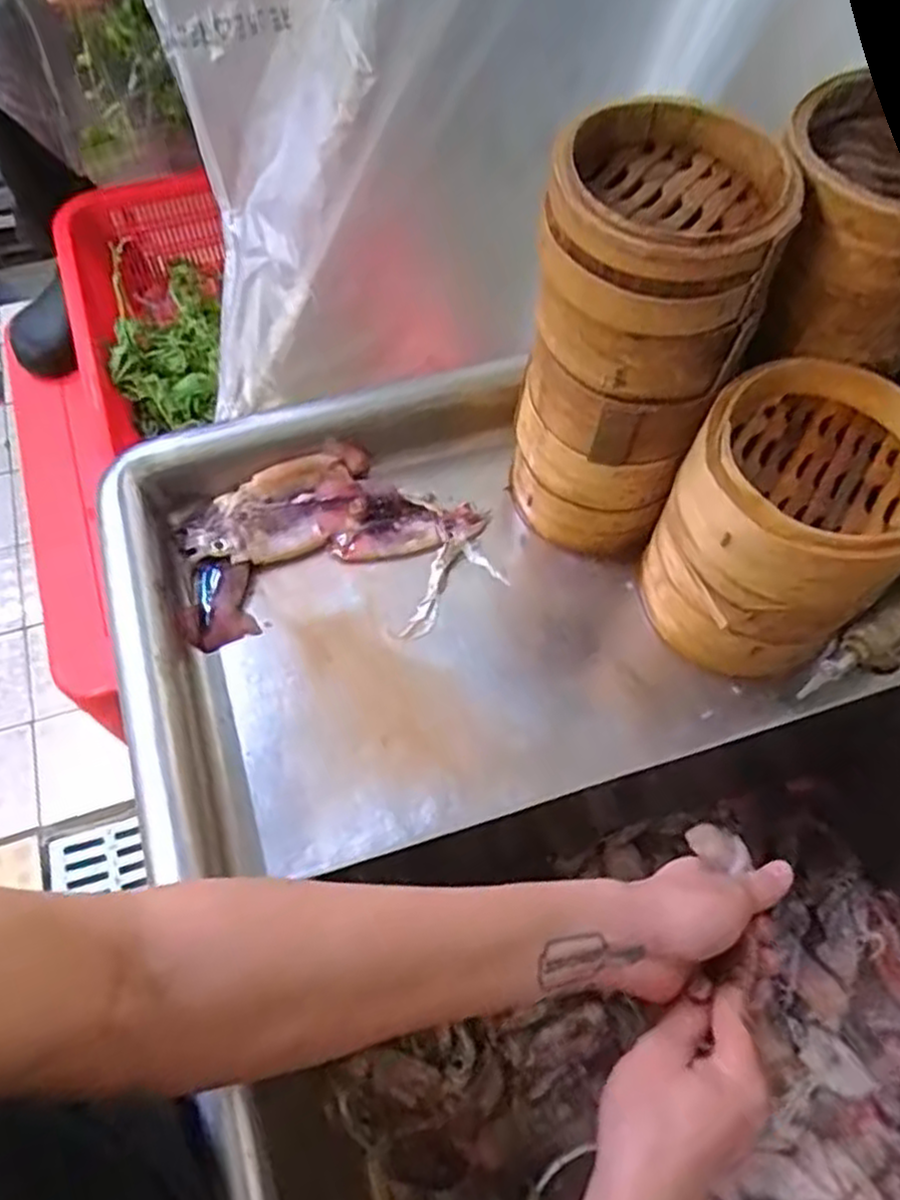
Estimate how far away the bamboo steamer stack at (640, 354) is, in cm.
57.0
